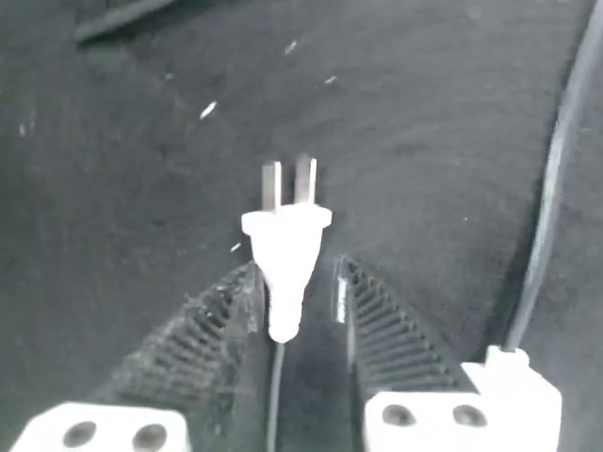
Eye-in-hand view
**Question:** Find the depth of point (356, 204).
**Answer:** 127 millimetres

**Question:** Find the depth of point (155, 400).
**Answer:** 80 millimetres

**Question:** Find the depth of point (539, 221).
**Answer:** 133 millimetres

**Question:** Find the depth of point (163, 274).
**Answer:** 125 millimetres

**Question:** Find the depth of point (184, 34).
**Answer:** 114 millimetres

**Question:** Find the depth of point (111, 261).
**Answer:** 123 millimetres

